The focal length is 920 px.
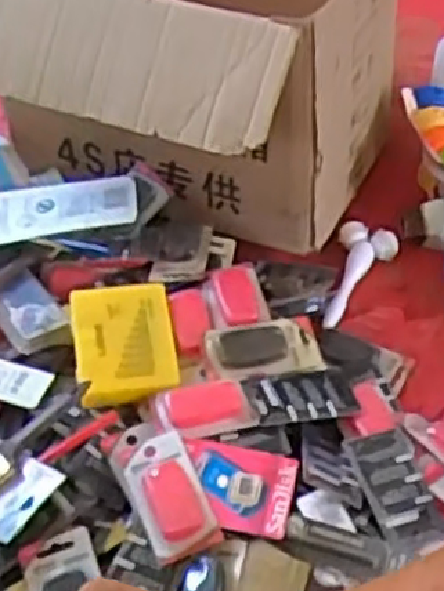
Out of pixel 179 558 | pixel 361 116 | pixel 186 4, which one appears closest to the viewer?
pixel 179 558

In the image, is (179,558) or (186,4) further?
(186,4)

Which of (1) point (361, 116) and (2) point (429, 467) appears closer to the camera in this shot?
(2) point (429, 467)

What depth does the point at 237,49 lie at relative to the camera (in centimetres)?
82.6

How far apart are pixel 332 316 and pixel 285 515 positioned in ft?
0.886

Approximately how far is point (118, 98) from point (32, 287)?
208 millimetres

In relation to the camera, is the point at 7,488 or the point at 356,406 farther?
the point at 356,406

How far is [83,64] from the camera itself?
863mm

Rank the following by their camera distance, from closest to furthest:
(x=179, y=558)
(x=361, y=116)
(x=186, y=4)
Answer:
(x=179, y=558)
(x=186, y=4)
(x=361, y=116)

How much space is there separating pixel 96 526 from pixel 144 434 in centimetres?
9.1

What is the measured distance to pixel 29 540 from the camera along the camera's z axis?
2.453 feet

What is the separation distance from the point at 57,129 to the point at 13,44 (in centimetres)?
15.4

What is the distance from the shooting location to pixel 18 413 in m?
0.849

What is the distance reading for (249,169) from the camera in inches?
37.48

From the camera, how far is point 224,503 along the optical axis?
2.523 feet

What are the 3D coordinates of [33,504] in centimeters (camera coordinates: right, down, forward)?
(-14.9, 16.7, 74.2)

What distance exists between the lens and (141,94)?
852mm

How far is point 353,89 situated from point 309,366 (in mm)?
293

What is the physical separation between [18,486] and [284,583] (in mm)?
229

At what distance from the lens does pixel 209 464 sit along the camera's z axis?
2.600ft

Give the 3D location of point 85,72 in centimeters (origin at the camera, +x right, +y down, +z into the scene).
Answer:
(-12.4, -20.4, 86.2)

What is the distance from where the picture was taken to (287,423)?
0.819 m

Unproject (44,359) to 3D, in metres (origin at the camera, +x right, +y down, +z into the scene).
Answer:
(-0.172, 0.063, 0.916)
